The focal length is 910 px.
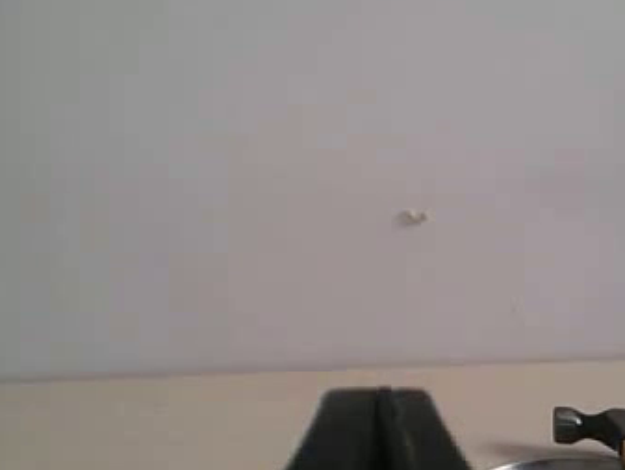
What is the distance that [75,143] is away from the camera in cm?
65.4

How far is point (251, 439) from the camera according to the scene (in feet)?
2.06

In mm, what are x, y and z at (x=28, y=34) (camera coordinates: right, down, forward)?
(-189, -134, 626)

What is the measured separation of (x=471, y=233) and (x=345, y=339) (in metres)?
0.13

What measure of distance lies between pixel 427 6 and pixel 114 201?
265 mm

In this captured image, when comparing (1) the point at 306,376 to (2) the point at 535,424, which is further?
(1) the point at 306,376

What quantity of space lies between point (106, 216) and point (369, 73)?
0.22 m

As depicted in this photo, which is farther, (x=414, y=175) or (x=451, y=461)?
(x=414, y=175)

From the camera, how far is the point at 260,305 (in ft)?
2.32

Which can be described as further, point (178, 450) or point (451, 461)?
point (178, 450)

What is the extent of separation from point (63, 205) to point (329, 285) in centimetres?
20.3

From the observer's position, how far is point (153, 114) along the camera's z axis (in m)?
0.65

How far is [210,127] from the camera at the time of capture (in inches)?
25.86

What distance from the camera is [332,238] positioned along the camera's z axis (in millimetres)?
694

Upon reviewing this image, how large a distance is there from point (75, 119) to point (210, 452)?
246mm

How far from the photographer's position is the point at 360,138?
0.67m

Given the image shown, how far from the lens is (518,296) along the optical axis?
724mm

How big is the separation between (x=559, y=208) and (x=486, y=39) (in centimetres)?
14.7

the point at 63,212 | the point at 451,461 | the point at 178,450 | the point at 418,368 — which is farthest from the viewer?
the point at 418,368

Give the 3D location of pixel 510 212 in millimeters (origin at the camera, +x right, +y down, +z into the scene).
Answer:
(154, -17, 698)

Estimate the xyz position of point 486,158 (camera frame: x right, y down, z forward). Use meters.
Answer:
(0.132, -0.057, 0.681)

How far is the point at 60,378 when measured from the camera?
0.71 meters

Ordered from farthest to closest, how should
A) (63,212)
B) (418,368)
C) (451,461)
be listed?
(418,368) → (63,212) → (451,461)
